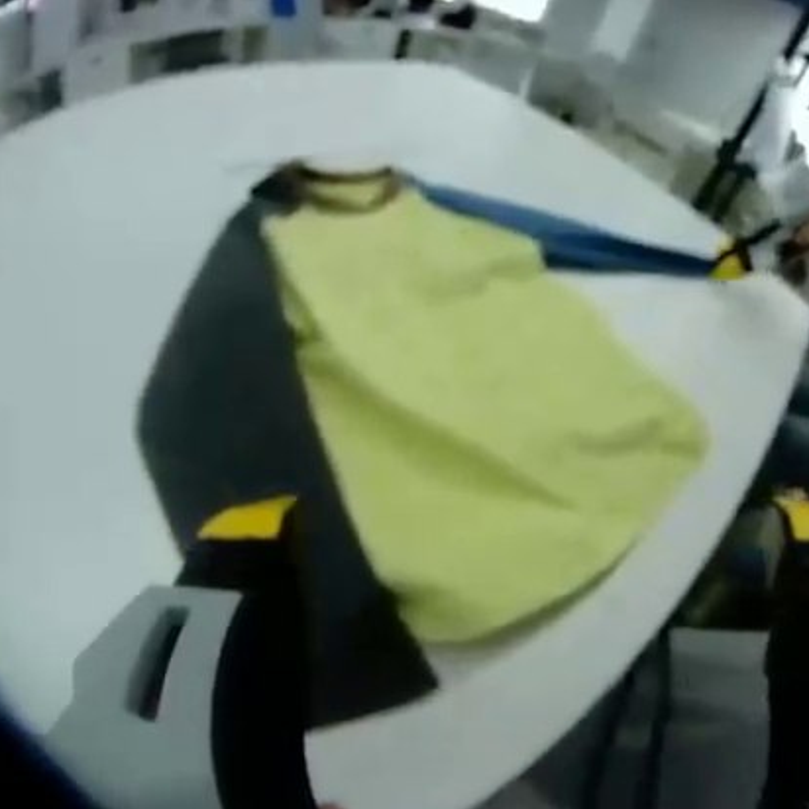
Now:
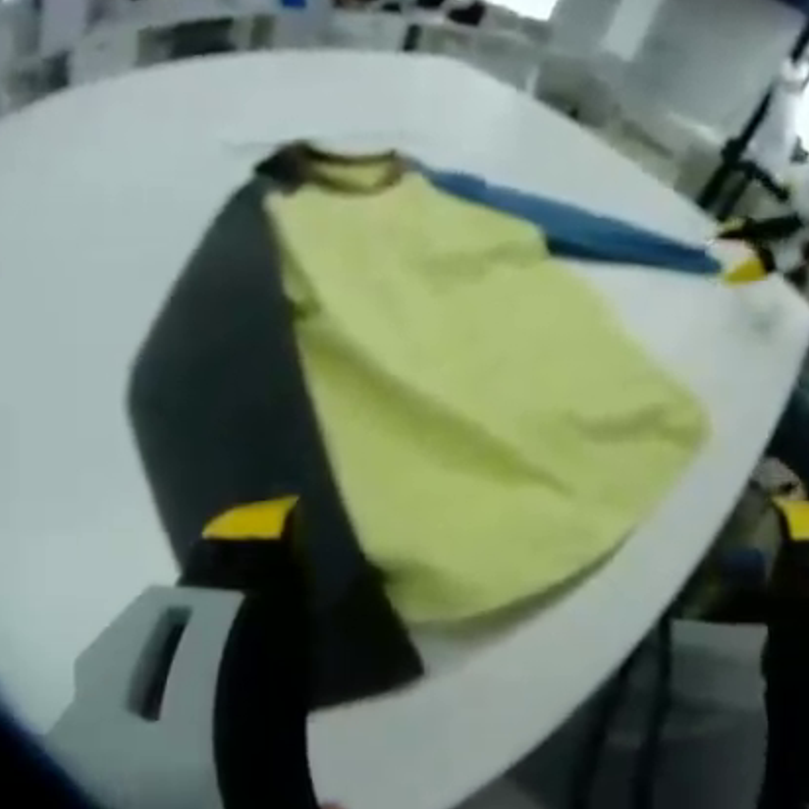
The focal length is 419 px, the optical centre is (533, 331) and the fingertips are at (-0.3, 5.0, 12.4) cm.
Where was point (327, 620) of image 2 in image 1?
[329, 626]
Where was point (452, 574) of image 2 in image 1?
[462, 594]
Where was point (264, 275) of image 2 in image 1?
[264, 302]
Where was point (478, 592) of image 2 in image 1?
[486, 609]
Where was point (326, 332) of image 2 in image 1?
[329, 360]
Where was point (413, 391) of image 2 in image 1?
[418, 416]
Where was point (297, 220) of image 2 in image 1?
[295, 244]
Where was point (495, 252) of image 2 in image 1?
[492, 267]
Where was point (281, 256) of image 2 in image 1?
[280, 281]
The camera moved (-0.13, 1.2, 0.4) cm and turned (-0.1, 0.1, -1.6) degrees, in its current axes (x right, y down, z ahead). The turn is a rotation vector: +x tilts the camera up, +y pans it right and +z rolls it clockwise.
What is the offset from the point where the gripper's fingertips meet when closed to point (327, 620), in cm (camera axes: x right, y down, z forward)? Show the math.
Match in image 1: (329, 626)
Lens distortion: too large to triangulate
Estimated depth: about 12.8 cm
Right of the camera: about -8.6 cm
Down from the camera: about 12.1 cm
From the fingertips = (right, down, depth) - fingertips = (-8.6, 12.1, 12.8) - (-0.3, 5.0, 12.4) = (-8.3, 7.1, 0.4) cm
Is that point where the fingertips would close? no
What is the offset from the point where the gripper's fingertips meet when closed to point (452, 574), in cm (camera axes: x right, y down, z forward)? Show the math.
Match in image 1: (462, 594)
Lens distortion: too large to triangulate
Estimated depth: about 15.6 cm
Right of the camera: about -3.5 cm
Down from the camera: about 10.5 cm
From the fingertips = (right, down, depth) - fingertips = (-3.5, 10.5, 15.6) - (-0.3, 5.0, 12.4) = (-3.2, 5.5, 3.2) cm
Is that point where the fingertips would close? no
